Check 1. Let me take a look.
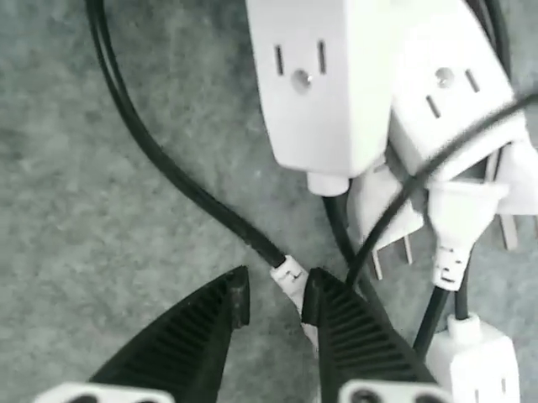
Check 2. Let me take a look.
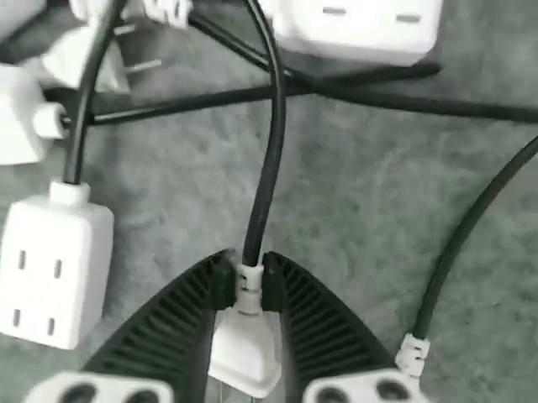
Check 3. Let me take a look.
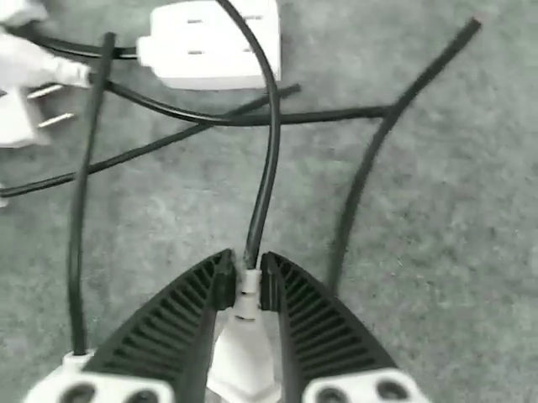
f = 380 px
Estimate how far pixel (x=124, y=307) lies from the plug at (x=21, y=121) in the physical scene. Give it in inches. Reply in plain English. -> Around 3.4 in, point to point.
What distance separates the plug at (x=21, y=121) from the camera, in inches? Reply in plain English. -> Its depth is about 6.0 in.
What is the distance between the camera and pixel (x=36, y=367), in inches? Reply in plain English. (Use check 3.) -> Looks like 6.6 in.
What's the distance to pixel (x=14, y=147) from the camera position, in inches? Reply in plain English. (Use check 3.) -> I'd say 6.1 in.
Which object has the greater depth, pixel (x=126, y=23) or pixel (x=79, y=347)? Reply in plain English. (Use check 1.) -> I think pixel (x=79, y=347).
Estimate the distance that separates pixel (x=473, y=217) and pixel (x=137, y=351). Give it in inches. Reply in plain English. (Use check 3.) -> Best guess: 5.7 in.
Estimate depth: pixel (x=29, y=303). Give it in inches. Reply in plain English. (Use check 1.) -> About 4.5 in from the camera.
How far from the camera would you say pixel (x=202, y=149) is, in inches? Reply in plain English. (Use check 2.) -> The camera is 5.5 in from pixel (x=202, y=149).
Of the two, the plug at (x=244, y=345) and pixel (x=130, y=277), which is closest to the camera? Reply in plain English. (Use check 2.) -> The plug at (x=244, y=345) is in front.
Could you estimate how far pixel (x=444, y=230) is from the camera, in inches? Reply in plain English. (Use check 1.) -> About 5.0 in from the camera.
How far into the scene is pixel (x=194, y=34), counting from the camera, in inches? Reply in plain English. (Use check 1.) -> It's 4.0 in away.
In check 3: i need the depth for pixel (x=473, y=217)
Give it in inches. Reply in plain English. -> Its depth is about 6.4 in.
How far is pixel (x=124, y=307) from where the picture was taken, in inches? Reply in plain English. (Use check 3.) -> Around 6.6 in.
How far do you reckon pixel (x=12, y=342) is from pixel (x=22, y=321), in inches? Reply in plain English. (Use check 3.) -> Looks like 0.4 in.
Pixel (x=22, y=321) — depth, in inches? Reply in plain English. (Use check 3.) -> The camera is 6.6 in from pixel (x=22, y=321).
